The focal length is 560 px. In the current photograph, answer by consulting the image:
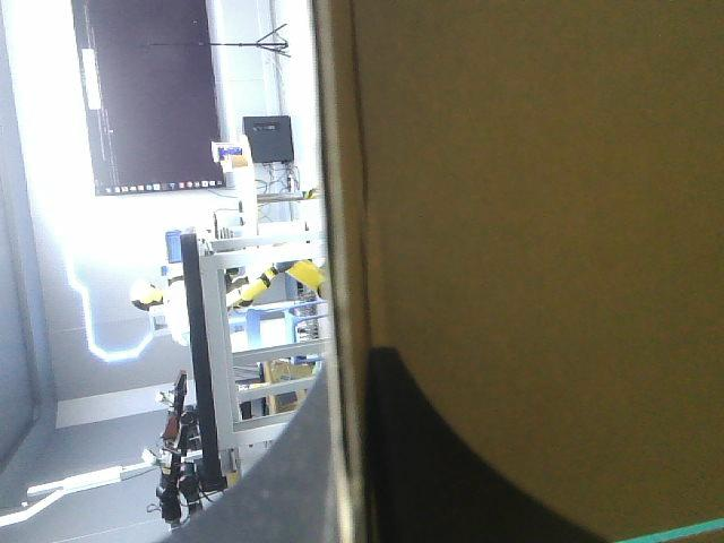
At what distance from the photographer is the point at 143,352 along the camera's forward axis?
4787 millimetres

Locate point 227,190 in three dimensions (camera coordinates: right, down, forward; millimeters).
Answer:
(-1101, -450, 4759)

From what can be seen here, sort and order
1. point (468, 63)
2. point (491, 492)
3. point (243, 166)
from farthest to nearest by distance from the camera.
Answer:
point (243, 166) → point (468, 63) → point (491, 492)

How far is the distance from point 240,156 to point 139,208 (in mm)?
1045

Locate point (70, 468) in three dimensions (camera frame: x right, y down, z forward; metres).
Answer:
(-2.099, 1.654, 4.140)

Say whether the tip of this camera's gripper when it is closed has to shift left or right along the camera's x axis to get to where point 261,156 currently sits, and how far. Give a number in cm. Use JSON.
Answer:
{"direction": "left", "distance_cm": 82.1}

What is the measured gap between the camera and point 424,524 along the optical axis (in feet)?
0.198

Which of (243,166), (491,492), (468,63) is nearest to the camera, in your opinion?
(491,492)

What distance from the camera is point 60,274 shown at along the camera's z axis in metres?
4.548

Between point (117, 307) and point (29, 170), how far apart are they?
1262 millimetres

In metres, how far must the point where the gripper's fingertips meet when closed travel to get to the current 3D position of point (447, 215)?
0.051

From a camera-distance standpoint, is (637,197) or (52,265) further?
(52,265)

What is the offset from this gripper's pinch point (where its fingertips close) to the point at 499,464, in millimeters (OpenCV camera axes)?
(37, 29, 34)

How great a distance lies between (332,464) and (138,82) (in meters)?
4.863

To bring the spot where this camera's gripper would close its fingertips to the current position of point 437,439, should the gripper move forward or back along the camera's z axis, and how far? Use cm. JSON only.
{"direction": "back", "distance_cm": 3.9}

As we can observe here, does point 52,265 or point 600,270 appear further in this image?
point 52,265

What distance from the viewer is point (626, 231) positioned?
15.0 cm

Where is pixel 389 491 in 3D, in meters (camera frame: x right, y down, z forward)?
(0.004, 0.031, 0.070)

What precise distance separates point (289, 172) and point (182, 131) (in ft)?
3.037

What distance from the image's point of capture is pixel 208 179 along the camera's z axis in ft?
15.345

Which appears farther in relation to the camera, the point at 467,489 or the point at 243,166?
the point at 243,166

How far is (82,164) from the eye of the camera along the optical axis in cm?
445.5

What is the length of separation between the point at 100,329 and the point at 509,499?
202.89 inches

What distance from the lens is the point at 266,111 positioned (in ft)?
15.914

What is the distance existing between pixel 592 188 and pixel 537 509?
104mm

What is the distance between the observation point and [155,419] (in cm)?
466.5

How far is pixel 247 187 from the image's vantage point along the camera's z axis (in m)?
4.185
